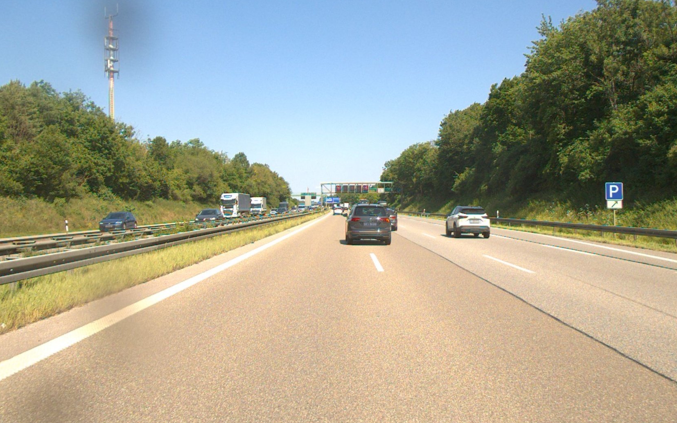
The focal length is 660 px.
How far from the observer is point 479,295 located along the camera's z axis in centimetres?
1150

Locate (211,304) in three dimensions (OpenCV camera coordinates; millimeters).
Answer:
(-1936, 1367, 10196)

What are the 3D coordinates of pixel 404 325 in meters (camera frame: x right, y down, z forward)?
(0.86, 1.41, 8.54)

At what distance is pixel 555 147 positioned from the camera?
196 feet

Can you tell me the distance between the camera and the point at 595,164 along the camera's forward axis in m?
49.2

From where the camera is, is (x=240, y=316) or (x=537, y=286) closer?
(x=240, y=316)

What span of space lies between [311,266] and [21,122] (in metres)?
66.4

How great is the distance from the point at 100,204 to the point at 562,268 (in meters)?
70.0

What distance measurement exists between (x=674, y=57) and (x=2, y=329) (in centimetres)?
4876

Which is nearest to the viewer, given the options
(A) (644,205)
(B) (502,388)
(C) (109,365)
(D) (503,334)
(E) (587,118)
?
(B) (502,388)

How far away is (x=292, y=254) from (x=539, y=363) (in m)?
14.8

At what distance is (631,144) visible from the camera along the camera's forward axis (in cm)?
4367

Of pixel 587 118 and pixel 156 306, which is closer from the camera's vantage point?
pixel 156 306

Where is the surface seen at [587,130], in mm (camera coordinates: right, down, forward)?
(21790, -6767, 57160)

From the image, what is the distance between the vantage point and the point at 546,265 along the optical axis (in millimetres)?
17665

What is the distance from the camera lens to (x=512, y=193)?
71.6m

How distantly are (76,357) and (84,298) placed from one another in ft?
12.1

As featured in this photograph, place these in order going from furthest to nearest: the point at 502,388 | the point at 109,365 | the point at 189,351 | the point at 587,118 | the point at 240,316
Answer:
1. the point at 587,118
2. the point at 240,316
3. the point at 189,351
4. the point at 109,365
5. the point at 502,388

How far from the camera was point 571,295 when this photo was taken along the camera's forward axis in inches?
458

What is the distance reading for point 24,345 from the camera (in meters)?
7.22

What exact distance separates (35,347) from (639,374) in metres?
6.15

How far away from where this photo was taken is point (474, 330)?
8264 millimetres
